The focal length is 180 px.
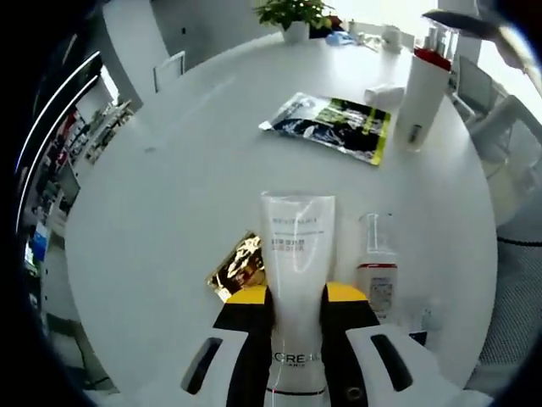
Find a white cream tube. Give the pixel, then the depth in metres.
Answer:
(296, 246), 0.114 metres

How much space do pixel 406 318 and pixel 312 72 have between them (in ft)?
1.512

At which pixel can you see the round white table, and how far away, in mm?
[169,186], 205 mm

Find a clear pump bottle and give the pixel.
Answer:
(377, 275)

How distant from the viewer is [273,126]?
0.728 feet

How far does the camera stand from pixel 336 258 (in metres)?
0.138

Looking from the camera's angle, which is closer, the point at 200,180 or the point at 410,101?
the point at 410,101

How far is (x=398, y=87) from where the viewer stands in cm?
21.5

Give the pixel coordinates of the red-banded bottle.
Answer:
(423, 93)

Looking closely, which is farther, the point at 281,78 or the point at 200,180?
the point at 281,78

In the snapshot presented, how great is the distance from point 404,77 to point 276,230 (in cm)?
51.2

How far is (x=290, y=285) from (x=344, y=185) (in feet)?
0.362

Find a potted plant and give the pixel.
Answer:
(295, 15)

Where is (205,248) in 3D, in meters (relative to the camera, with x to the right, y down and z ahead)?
(-0.081, 0.038, 0.157)

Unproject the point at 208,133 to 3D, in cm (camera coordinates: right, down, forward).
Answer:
(-12.9, -12.0, 24.8)

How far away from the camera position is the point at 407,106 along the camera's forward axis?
13.5cm

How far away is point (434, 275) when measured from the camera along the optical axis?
0.113 m

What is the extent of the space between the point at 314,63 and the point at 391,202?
441 millimetres

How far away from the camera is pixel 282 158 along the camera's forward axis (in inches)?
7.70

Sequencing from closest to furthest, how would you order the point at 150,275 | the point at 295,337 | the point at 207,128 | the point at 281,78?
the point at 295,337 < the point at 150,275 < the point at 207,128 < the point at 281,78

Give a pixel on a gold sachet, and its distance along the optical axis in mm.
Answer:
(239, 267), 144 mm

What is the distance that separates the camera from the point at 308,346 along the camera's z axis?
0.089m

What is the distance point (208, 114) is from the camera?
0.281 metres
